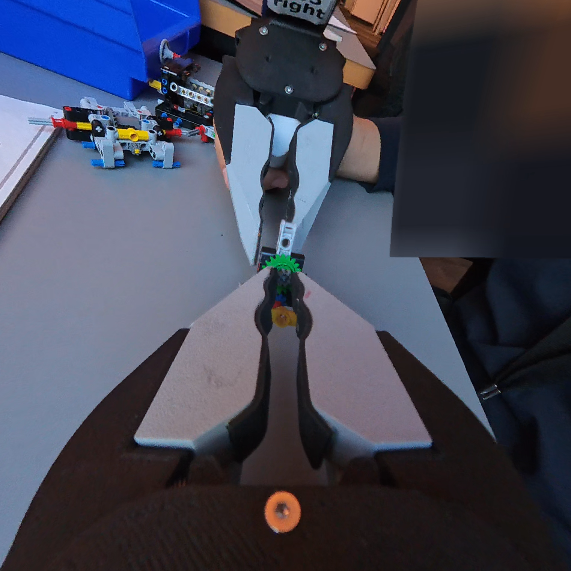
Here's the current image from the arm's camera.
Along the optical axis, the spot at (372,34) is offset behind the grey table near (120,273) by 4.619 m.
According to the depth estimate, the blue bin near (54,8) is 0.284 m from the camera.
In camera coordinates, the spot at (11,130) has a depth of 0.245 m.
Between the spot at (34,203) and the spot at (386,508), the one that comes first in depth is the spot at (386,508).
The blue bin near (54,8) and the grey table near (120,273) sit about 0.271 m from each other.
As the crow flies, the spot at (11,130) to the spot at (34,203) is 0.084 m.
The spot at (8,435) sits 0.126 m from the camera.
